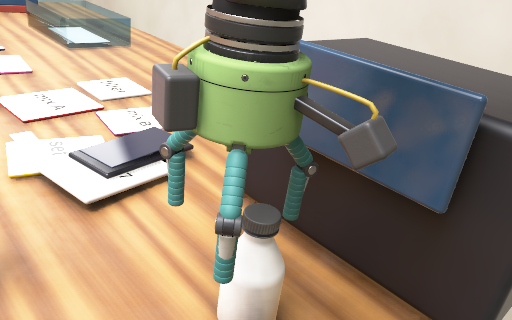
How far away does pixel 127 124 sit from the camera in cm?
70.9

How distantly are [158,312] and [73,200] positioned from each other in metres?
0.206

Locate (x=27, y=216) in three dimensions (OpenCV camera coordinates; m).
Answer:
(-0.249, 0.062, 0.469)

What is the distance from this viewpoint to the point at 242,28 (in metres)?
0.249

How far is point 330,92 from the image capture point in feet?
1.291

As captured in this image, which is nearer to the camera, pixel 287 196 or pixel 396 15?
pixel 287 196

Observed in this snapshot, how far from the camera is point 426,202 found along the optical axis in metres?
0.348

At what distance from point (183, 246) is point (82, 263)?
0.328ft

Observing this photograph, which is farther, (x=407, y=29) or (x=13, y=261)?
(x=407, y=29)

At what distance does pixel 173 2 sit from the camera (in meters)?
2.309

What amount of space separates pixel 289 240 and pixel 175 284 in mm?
145

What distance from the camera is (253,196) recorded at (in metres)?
0.547

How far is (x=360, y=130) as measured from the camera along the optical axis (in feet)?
0.809

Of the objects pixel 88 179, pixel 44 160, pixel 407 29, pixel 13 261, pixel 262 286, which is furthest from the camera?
pixel 407 29

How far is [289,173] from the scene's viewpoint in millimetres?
490

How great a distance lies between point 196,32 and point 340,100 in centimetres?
196.9

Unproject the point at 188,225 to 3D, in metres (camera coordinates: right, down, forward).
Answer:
(-0.077, 0.075, 0.492)

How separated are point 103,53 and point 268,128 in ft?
3.227

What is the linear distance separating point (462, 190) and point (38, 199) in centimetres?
44.8

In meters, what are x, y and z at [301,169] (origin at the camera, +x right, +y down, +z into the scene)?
(0.037, 0.008, 0.353)

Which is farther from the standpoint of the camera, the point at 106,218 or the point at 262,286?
the point at 106,218

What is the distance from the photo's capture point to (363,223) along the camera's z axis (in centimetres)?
43.0

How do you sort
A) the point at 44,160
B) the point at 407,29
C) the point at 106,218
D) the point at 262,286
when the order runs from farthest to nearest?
the point at 407,29 → the point at 44,160 → the point at 106,218 → the point at 262,286
